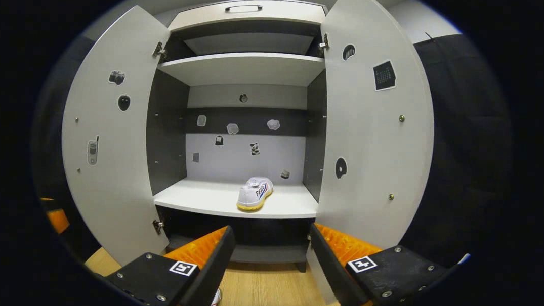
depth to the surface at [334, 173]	306 millimetres.
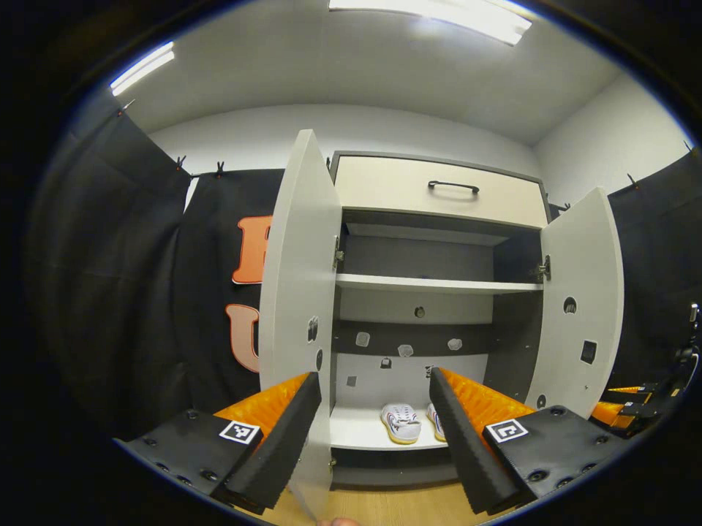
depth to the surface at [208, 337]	824 millimetres.
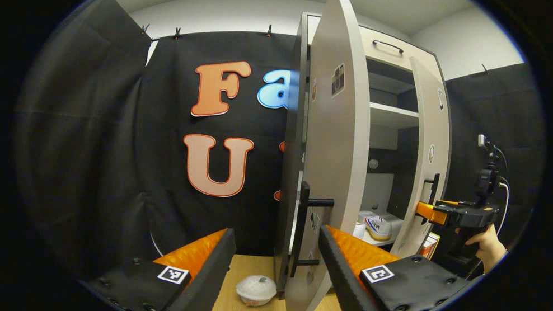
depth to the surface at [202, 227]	818 millimetres.
